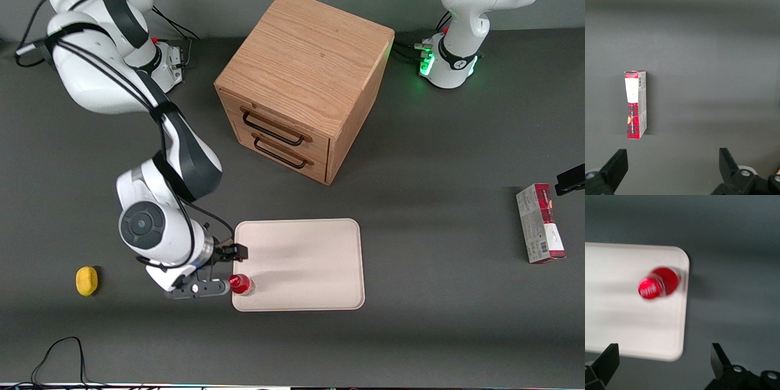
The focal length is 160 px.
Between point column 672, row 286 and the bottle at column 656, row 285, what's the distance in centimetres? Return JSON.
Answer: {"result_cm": 8.1}
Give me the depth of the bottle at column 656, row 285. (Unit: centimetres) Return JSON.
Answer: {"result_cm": 19.2}
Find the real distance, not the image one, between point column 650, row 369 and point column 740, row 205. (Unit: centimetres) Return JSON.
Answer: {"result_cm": 43.4}
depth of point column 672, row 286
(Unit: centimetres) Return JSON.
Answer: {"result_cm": 27.2}
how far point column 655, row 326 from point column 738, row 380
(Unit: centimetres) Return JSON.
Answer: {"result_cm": 30.5}
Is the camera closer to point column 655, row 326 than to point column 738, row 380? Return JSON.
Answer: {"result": false}
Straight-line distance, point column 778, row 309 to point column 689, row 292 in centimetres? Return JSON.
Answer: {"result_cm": 20.3}
